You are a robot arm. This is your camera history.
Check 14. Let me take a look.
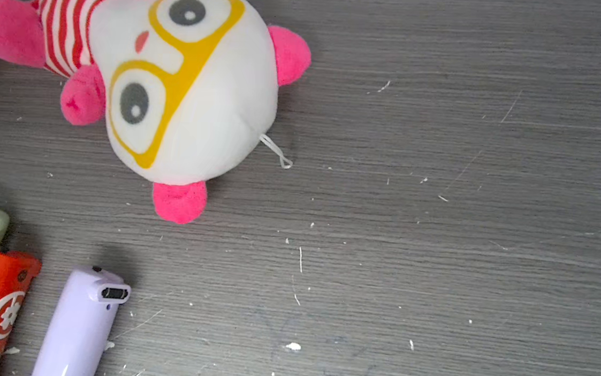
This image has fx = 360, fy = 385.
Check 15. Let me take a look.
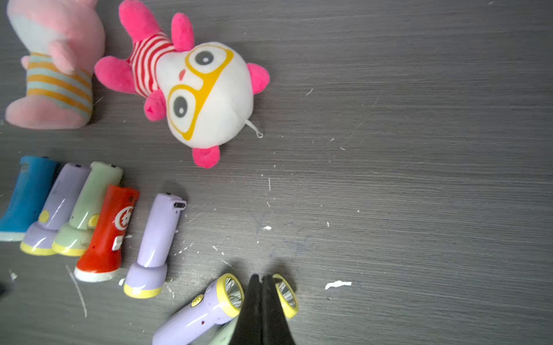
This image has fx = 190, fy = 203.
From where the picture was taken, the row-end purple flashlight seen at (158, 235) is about 25 centimetres away.
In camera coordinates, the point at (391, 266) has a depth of 24 centimetres.
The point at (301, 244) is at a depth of 26 centimetres.
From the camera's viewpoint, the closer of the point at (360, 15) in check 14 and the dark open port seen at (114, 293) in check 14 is the dark open port seen at (114, 293) in check 14.
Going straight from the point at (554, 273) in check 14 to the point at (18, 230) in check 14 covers 39 centimetres.
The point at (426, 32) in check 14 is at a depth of 28 centimetres.
